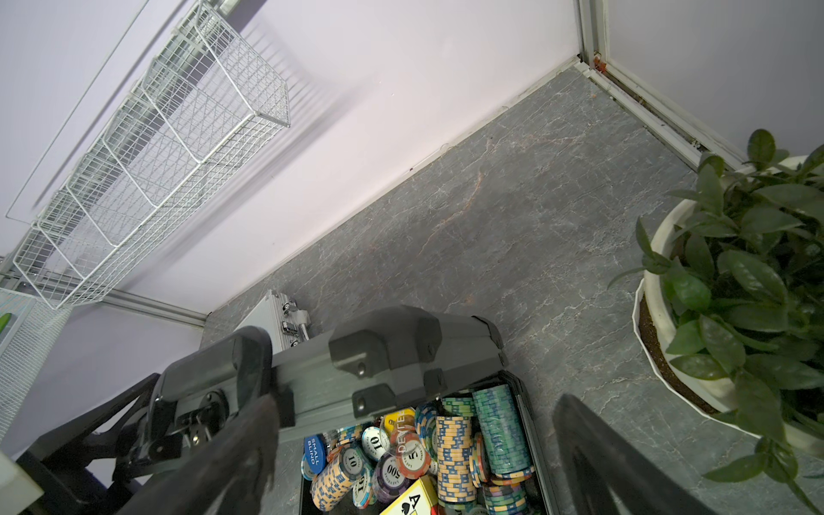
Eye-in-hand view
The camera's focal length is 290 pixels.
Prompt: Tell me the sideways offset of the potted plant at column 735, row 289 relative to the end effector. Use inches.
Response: Maybe 7.1 in to the right.

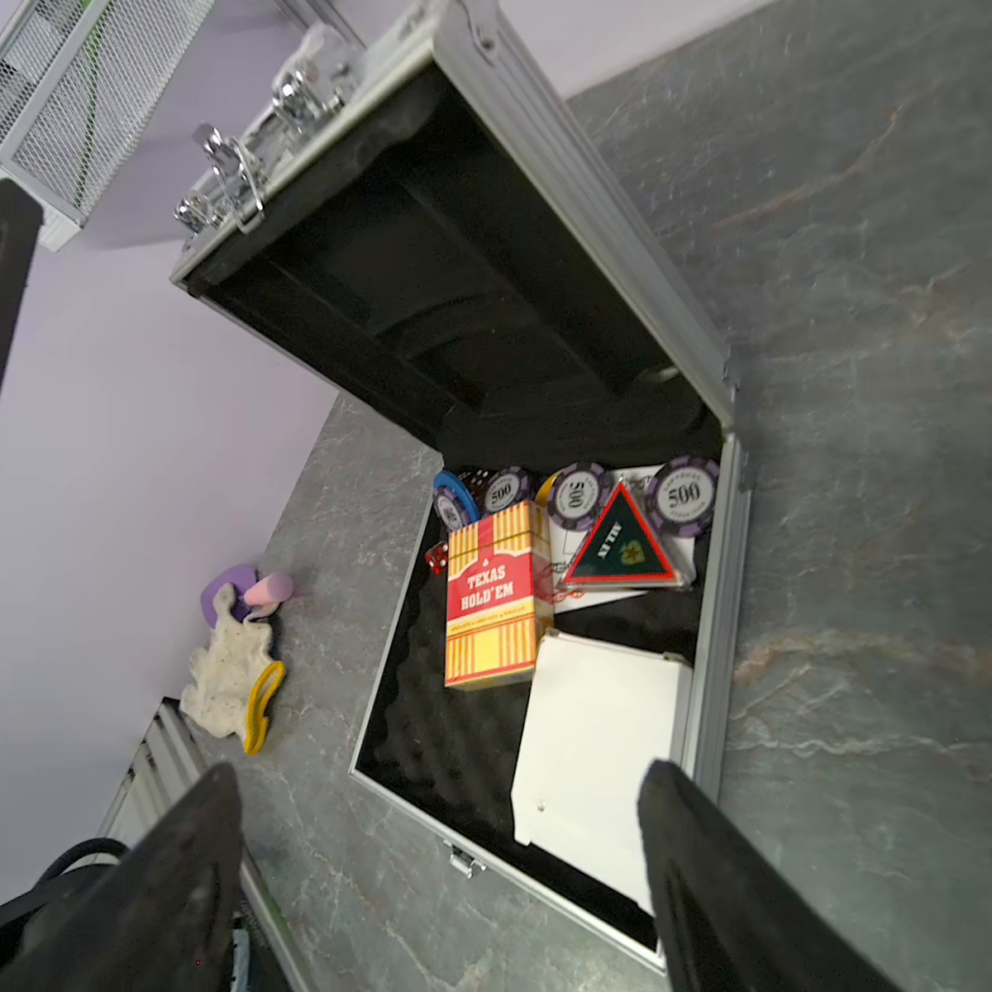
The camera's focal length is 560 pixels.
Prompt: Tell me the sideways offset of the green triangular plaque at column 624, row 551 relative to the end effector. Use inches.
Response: Maybe 3.6 in to the right.

